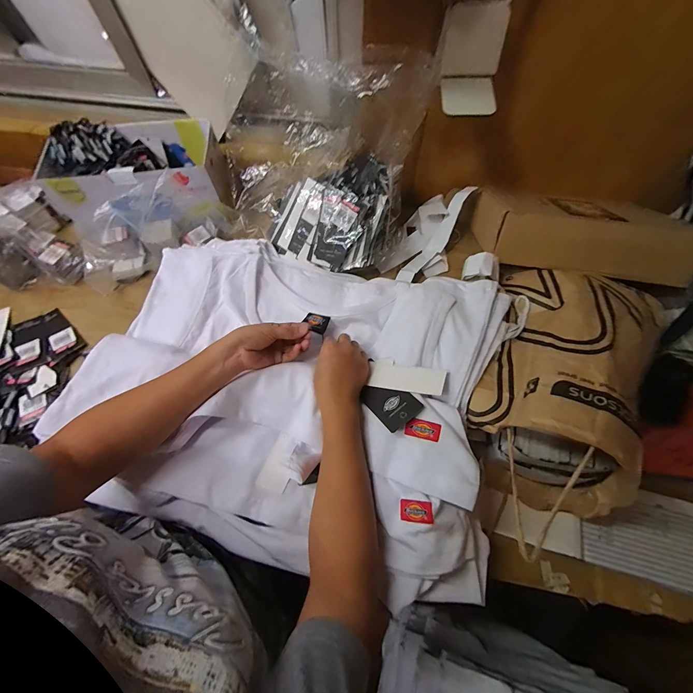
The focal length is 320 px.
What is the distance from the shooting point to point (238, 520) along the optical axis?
1.244 feet

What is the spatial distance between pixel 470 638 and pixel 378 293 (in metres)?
0.65

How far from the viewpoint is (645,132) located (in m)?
0.46

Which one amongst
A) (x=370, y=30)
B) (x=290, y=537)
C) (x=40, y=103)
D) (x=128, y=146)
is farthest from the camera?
(x=40, y=103)

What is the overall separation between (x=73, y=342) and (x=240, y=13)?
560mm

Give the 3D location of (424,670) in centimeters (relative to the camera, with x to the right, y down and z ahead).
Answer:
(12.8, 53.4, 52.1)

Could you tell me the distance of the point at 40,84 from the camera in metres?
0.65

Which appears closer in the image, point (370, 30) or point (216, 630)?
point (216, 630)

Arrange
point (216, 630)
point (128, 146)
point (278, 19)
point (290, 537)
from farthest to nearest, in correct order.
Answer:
point (128, 146) → point (278, 19) → point (290, 537) → point (216, 630)

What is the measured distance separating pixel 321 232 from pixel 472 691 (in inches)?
29.41

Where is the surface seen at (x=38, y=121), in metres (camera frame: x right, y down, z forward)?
(-0.662, -0.482, 0.680)

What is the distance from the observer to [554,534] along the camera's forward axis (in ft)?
1.31

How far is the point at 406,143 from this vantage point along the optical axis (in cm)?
48.5

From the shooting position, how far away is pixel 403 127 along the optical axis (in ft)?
1.56

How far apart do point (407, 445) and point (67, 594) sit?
0.30 metres

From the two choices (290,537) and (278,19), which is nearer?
(290,537)

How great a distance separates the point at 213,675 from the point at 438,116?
69.2cm

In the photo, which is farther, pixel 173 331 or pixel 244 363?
pixel 173 331

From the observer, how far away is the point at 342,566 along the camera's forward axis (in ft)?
1.00

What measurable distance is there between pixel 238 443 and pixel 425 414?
0.792 feet

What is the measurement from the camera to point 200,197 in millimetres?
553

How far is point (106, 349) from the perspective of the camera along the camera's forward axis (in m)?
0.43

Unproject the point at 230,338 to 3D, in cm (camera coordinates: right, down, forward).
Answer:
(-14.6, -0.9, 39.7)
